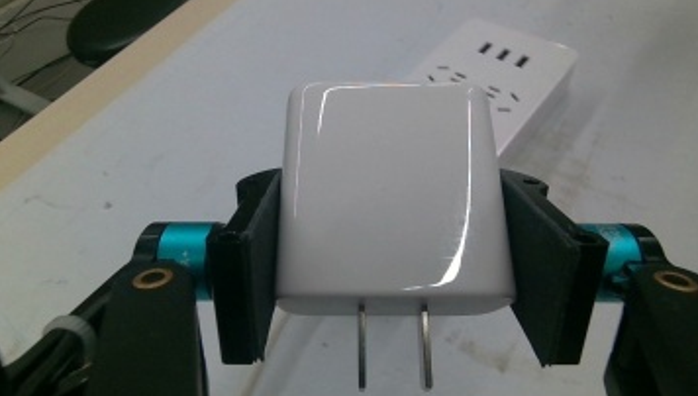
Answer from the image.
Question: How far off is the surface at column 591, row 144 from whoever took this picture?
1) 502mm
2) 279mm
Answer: 2

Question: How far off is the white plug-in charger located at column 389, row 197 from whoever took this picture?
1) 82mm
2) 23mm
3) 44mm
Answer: 1

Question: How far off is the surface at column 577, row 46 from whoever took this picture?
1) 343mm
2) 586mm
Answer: 1

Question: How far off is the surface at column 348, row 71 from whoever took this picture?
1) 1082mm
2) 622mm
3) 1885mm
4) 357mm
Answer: 4

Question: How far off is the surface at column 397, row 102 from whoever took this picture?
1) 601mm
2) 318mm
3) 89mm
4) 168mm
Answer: 3

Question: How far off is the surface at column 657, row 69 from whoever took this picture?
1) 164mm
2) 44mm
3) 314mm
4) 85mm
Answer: 3

